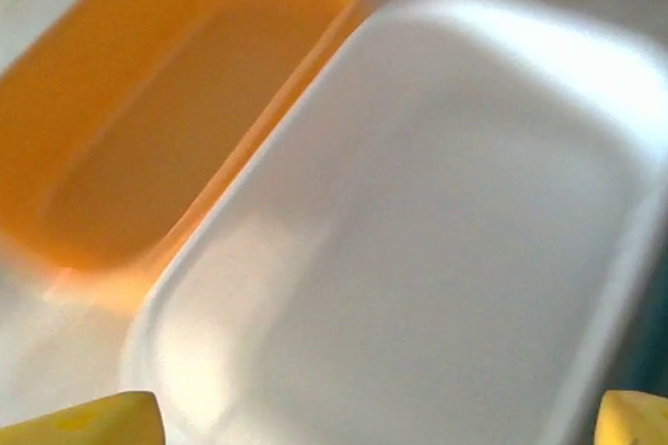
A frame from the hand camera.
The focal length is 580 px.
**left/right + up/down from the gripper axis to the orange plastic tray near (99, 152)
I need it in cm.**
17.3 cm left / 5.5 cm down.

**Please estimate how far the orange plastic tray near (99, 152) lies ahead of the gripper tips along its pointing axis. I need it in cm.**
26.9 cm.

